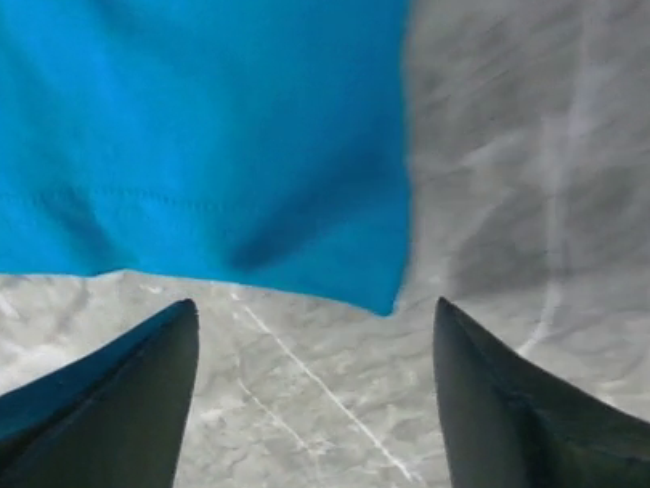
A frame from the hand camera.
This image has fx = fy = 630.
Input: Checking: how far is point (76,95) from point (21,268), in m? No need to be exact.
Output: 0.06
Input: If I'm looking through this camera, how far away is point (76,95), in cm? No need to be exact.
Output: 14
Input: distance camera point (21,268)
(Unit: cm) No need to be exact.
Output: 18
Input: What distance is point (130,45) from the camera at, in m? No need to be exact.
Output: 0.13
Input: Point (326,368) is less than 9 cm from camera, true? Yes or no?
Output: No.
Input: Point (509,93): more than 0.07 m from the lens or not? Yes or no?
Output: Yes.
